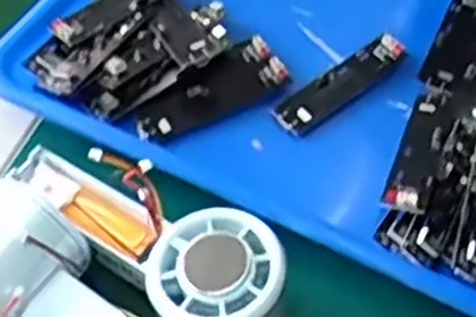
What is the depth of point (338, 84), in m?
0.457
